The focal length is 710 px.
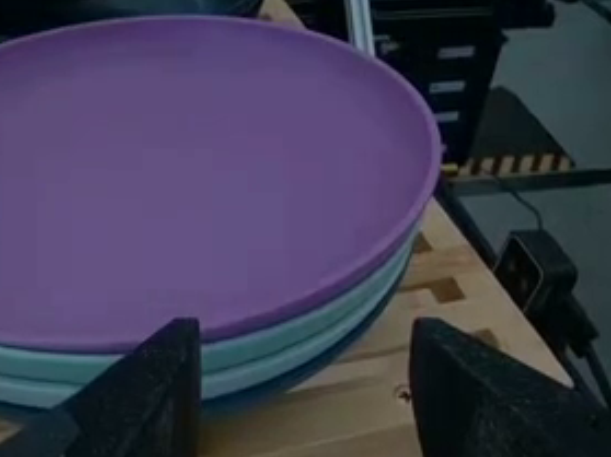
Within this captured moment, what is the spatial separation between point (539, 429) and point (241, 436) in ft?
0.516

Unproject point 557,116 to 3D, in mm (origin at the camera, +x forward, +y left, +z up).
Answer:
(2252, -772, 345)

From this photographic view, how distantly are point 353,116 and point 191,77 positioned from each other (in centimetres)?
7.9

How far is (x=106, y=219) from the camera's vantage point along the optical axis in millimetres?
252

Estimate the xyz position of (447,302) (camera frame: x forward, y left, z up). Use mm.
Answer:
(286, -56, -30)

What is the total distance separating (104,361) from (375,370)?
11.0cm

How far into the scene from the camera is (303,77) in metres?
0.296

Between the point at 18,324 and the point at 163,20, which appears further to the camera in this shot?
the point at 163,20

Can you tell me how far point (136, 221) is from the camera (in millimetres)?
252

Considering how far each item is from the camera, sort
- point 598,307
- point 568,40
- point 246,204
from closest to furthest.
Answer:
point 246,204 → point 598,307 → point 568,40

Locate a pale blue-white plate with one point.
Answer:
(95,366)

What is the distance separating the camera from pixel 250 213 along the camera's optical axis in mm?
254

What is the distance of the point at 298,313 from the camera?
17.8 cm

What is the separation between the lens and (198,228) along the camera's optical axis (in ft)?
0.819

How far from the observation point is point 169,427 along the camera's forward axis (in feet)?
0.261

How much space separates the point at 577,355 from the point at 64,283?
1.161 ft

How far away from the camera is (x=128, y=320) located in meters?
0.210

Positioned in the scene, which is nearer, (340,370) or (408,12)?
(340,370)
